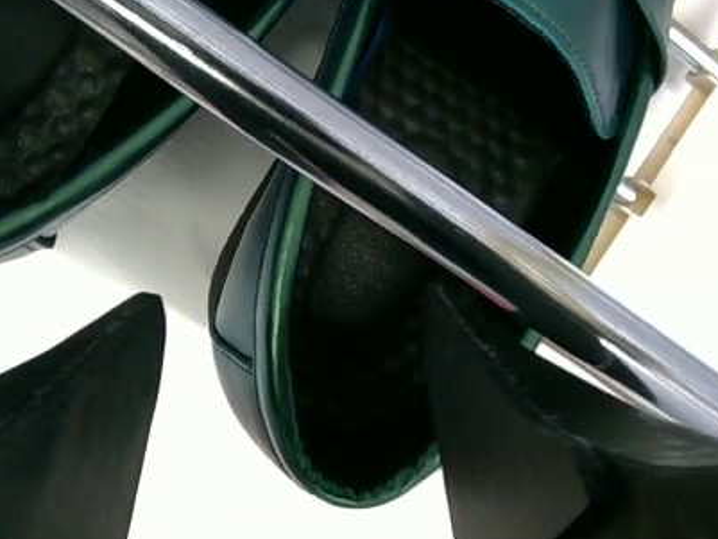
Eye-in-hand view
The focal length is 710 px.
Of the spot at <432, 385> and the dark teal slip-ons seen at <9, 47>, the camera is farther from the dark teal slip-ons seen at <9, 47>.
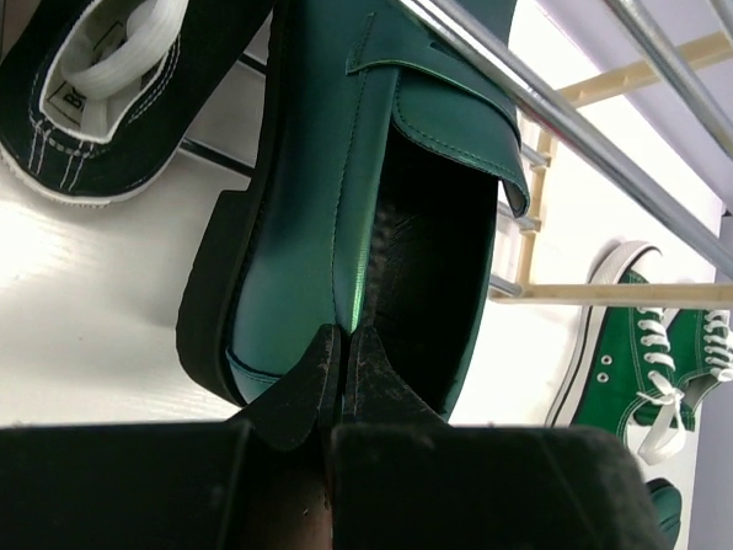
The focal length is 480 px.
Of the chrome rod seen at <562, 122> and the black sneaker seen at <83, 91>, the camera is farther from the black sneaker.
